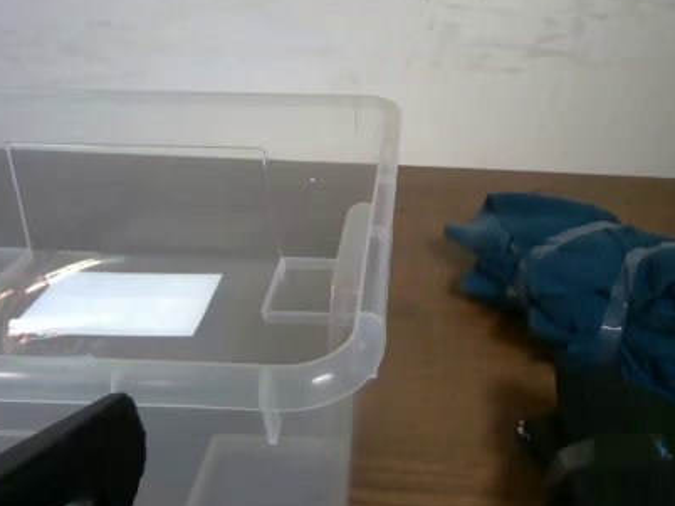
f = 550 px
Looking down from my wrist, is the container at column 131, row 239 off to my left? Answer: Yes
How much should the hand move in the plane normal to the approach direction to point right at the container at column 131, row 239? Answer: Left 0.219m, then down 0.122m
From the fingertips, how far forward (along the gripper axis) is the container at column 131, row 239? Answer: About 0.318m
